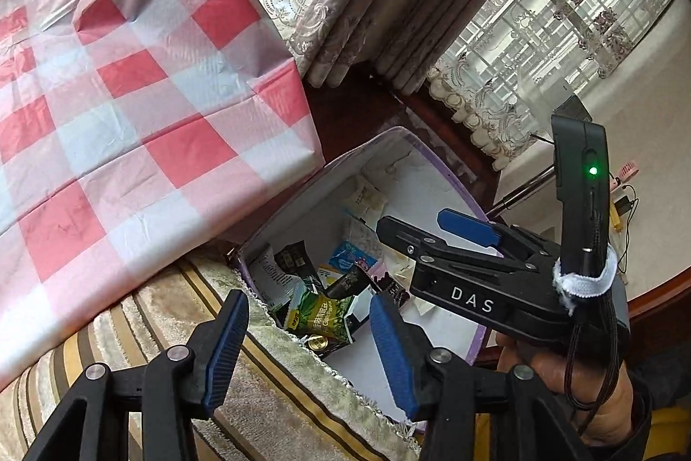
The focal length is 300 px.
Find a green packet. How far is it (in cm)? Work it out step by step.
Position in the image: (313, 312)
Edges: (289, 307), (345, 320)
Apparent span = √((345 − 289)² + (320 − 307)²) = 57 px
Physical span ≈ 5.5 cm
Depth = focal length × physical span ÷ apparent span = 300 × 5.5 ÷ 57 = 28.9 cm
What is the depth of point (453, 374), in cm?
6.3
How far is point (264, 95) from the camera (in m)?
0.250
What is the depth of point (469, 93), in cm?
138.1
